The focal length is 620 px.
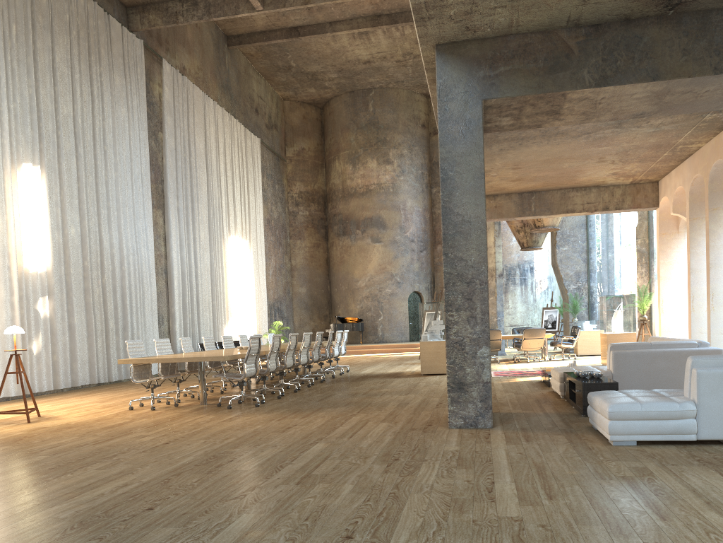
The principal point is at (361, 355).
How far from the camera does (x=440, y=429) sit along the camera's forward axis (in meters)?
6.32

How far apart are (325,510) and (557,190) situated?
11.5 meters

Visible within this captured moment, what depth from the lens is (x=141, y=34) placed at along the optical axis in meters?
16.3

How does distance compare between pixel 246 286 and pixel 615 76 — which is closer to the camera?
pixel 615 76

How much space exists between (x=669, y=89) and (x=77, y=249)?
37.7ft

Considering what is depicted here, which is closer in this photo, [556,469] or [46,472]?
[556,469]

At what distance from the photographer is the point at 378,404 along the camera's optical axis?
8.54m

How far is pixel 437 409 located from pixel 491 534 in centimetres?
475

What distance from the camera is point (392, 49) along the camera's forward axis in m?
23.6

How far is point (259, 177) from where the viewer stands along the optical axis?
24.4 metres

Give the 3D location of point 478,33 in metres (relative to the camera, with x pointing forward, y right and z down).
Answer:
(5.99, 1.13, -3.10)

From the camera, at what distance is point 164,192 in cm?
1717

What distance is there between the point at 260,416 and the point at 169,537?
455 cm

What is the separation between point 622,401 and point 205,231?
16.4m

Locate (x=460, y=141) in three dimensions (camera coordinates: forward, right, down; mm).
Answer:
(6187, 989, -2128)

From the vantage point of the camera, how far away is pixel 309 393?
34.3 feet

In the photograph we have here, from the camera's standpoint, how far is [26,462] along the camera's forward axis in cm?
547

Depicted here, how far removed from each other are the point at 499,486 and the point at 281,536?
154 centimetres

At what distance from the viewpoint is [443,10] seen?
553 centimetres

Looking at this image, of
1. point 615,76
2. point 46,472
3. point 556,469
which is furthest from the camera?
point 615,76

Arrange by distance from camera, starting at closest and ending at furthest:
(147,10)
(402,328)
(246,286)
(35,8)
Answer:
(35,8) < (147,10) < (246,286) < (402,328)

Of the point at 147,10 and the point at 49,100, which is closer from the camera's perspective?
the point at 49,100

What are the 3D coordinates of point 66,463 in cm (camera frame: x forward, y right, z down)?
(537, -255, 93)
